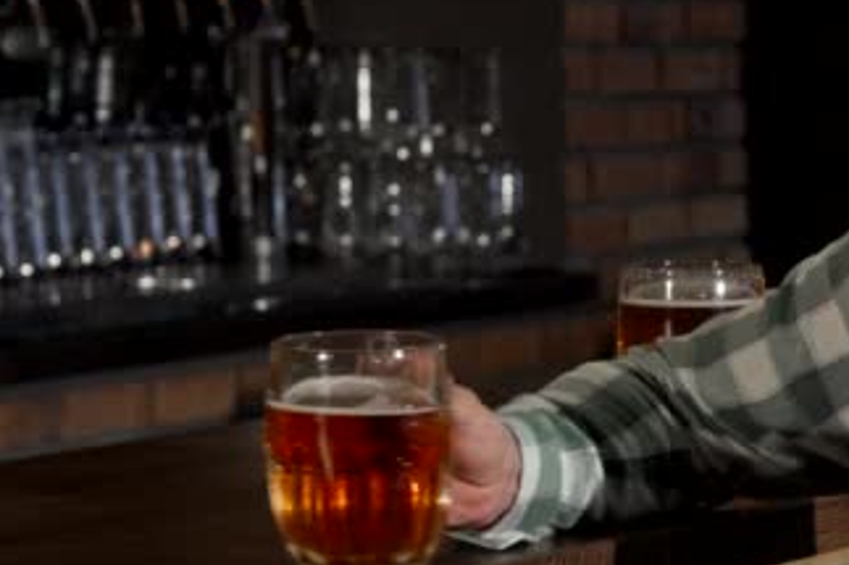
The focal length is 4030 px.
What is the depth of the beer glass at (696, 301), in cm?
308.8
